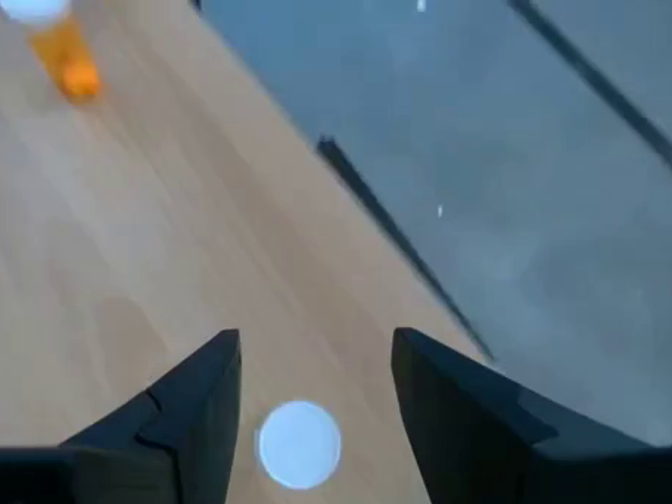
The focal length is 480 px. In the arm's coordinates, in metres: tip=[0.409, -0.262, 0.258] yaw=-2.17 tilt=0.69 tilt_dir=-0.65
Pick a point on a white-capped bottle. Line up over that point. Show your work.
White-capped bottle: at (299, 441)
Going straight down, the gripper lands at: (292, 385)
Gap right in the image ≈ -0.002 m
Gap up in the image ≈ -0.022 m
Image right, in the arm's axes = (cos(yaw), sin(yaw)) = (cos(-2.17), sin(-2.17)) = (-0.564, -0.826)
Image up, in the arm's axes = (-sin(yaw), cos(yaw)) = (0.826, -0.564)
Move = gap right * image right + gap up * image up = -0.002 * (-0.564, -0.826) + (-0.022) * (0.826, -0.564) = (-0.017, 0.014) m
Goal = tip + move = (0.409, -0.262) + (-0.017, 0.014) = (0.392, -0.248) m
Length of the move = sqrt((-0.017)^2 + 0.014^2) = 0.022 m
Already lined up (within 0.02 m)? 0.022 >= 0.02, so no
